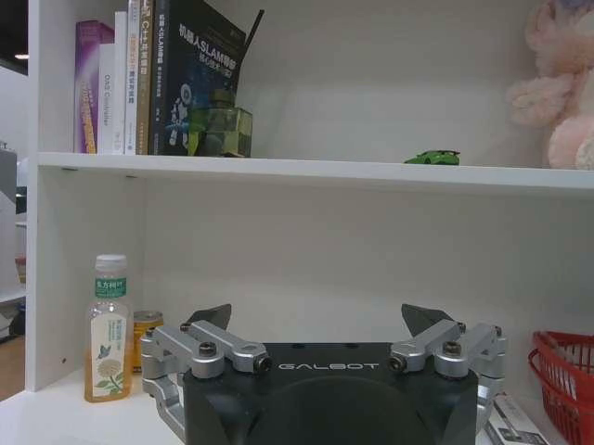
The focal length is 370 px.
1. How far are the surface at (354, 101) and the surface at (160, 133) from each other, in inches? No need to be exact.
Measured in 3D, the distance from the surface at (354, 101) to the surface at (160, 133) is 13 in.
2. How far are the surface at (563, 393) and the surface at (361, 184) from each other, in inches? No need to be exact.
Measured in 3D, the distance from the surface at (563, 393) to the surface at (361, 184) is 15 in.
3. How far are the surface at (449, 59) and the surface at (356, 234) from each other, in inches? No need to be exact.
Measured in 3D, the distance from the surface at (449, 59) to the surface at (356, 234) is 13 in.
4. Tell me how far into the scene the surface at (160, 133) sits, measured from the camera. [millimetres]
The surface at (160, 133) sits 514 mm from the camera.
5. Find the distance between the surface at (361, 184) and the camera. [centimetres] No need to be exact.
The range from the camera to the surface at (361, 184) is 51 cm.
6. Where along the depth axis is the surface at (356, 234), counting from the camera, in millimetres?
The surface at (356, 234) sits 642 mm from the camera.
